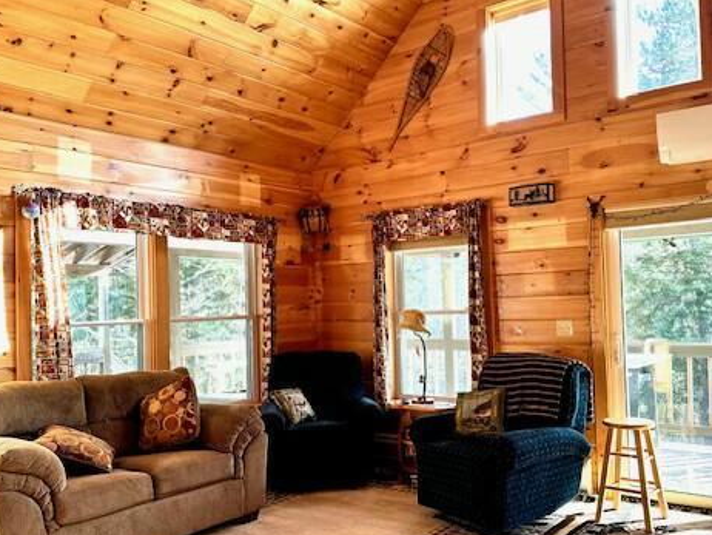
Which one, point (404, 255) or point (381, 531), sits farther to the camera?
point (404, 255)

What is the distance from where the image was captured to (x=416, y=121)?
5.58 m

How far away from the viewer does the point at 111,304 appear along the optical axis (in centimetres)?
475

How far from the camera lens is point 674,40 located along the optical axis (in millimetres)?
4409

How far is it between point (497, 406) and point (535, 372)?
388mm

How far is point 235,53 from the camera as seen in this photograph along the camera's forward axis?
15.9ft

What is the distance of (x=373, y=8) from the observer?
5236 millimetres

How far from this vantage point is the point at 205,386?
211 inches

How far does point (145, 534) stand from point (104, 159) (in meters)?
2.45

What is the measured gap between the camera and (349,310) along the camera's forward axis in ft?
19.6

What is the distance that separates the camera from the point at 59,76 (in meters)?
4.27

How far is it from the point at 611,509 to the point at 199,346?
313 centimetres

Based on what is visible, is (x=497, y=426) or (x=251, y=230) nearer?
(x=497, y=426)

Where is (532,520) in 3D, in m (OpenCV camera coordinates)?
(1.01, 1.45, 3.91)

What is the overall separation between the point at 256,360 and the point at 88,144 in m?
2.13

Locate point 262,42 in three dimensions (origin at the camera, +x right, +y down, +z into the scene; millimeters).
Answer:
(-650, -1573, 4900)

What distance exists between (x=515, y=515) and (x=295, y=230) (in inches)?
126

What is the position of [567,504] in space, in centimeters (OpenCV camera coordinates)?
(137, 153, 441)

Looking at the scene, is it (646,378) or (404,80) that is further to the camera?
(404,80)

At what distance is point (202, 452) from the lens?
13.3 feet

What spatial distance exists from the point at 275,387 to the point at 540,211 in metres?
2.40
